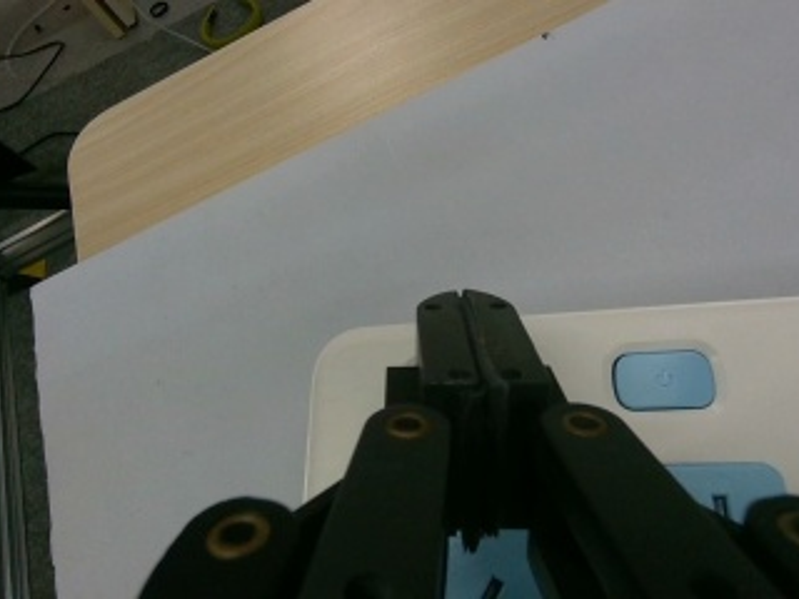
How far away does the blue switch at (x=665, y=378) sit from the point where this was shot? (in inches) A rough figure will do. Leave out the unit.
4
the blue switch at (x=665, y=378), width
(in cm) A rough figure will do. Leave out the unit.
1
